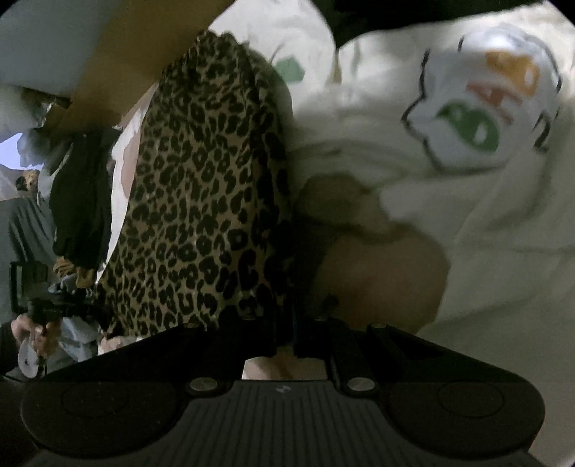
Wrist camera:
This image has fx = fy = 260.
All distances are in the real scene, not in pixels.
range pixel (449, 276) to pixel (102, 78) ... 86cm.
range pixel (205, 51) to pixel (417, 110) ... 29cm.
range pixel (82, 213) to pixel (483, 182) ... 74cm.
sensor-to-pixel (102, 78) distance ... 50cm.
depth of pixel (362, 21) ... 17cm.
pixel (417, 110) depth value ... 14cm.
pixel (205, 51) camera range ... 28cm.
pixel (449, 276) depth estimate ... 12cm.
